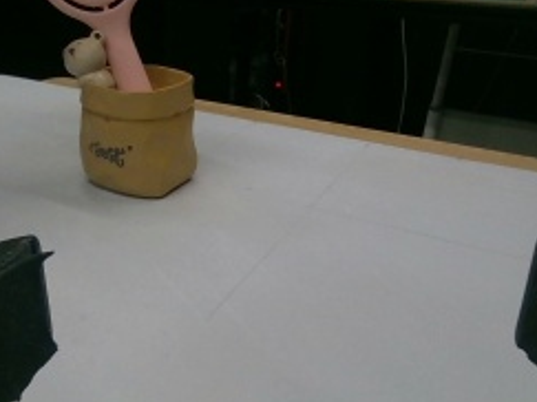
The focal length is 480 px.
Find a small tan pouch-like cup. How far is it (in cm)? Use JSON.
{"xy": [138, 133], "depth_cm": 31.3}
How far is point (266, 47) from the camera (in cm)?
194.8
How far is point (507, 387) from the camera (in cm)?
19.4
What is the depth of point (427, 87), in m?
1.583
